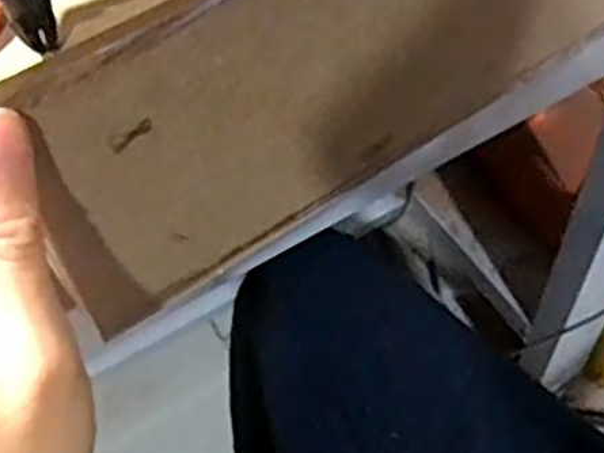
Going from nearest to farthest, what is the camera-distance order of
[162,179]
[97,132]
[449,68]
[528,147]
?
[97,132] → [162,179] → [449,68] → [528,147]

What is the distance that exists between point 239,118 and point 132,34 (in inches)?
2.06

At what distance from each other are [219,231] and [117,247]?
0.04 meters

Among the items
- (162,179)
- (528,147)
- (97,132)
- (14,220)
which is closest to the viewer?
(14,220)

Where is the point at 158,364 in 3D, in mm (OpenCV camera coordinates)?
(-183, 174, 1132)

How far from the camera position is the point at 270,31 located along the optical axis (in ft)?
0.79

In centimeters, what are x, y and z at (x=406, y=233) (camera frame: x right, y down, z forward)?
(14.3, 1.0, 119.5)

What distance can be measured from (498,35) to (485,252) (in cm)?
68.9

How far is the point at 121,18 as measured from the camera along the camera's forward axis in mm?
209

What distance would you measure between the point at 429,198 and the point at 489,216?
72mm

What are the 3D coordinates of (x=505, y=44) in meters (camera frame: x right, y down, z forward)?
(0.077, -0.069, 0.326)

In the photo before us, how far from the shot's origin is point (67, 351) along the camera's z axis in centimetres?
21.5

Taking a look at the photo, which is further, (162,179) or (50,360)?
(162,179)

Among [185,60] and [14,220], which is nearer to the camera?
[14,220]

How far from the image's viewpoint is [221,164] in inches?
10.58

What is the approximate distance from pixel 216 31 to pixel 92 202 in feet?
0.19

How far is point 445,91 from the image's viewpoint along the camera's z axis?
32.5 cm

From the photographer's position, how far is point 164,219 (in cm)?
27.0

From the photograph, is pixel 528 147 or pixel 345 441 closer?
pixel 345 441

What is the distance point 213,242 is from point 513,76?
14.0 centimetres

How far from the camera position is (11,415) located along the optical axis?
207 millimetres

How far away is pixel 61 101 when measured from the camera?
8.41 inches

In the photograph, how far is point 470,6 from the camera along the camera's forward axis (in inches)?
11.73
